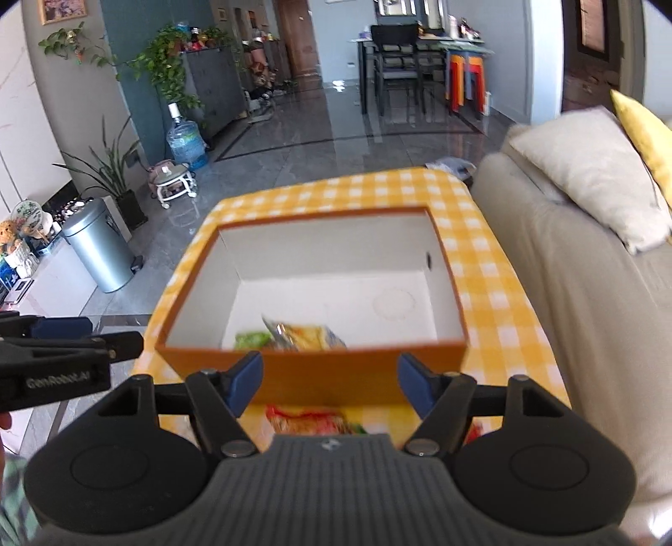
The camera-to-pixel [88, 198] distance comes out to 136 centimeters.
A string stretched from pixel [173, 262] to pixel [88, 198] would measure 78 centimeters.
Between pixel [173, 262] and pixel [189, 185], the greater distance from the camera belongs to pixel [189, 185].
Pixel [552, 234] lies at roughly 52 centimeters from the camera.
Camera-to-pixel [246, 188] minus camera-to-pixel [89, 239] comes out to 71 centimeters.
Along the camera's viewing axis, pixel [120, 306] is 116 centimeters out.
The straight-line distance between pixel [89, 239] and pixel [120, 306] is 33 centimeters.
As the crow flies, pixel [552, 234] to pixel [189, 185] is 196 centimeters.
